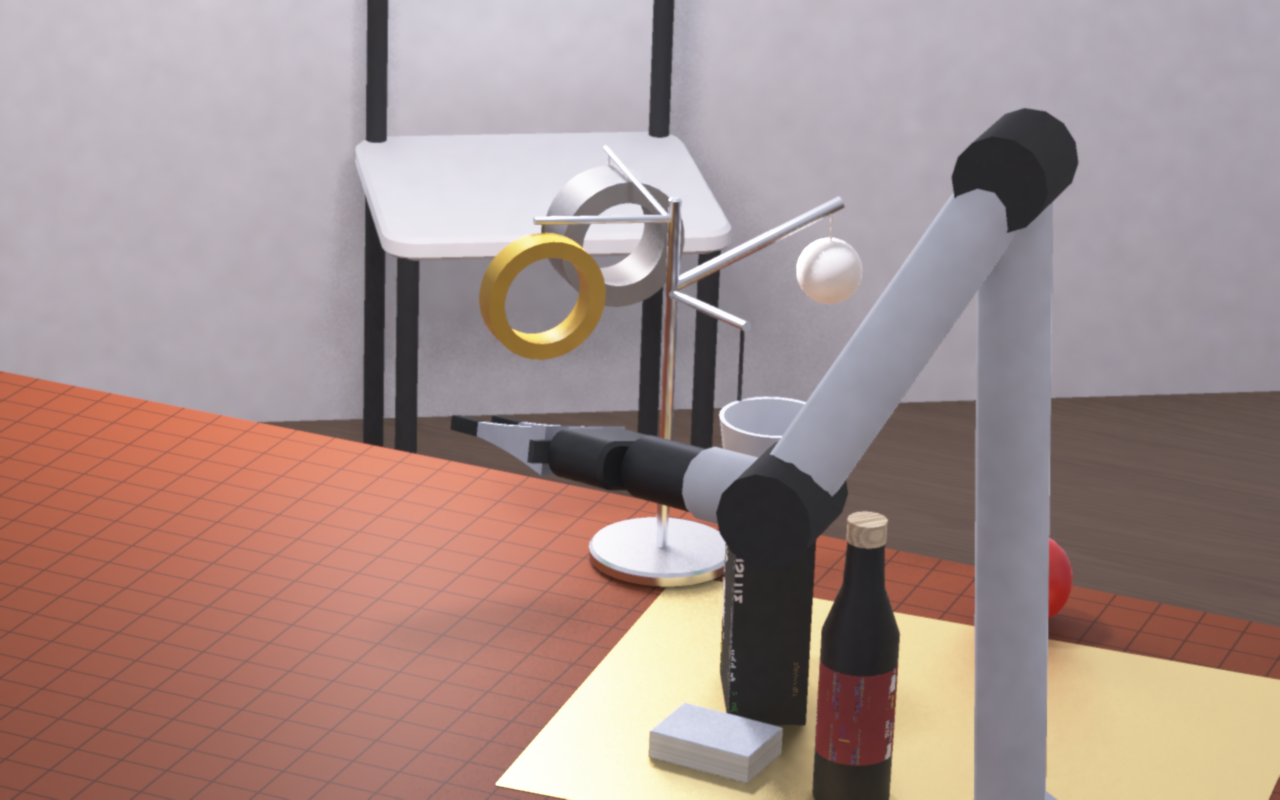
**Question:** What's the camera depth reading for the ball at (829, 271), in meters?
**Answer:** 3.37 meters

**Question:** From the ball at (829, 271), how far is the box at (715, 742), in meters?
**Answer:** 0.50 meters

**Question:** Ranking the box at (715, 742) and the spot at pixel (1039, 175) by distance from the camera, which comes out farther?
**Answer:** the box at (715, 742)

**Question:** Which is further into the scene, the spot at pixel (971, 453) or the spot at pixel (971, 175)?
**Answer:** the spot at pixel (971, 453)

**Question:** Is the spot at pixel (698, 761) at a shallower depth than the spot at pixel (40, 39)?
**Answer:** yes

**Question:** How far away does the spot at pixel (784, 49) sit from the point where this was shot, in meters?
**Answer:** 5.42 meters

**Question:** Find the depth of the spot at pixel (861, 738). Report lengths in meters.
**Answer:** 2.99 meters

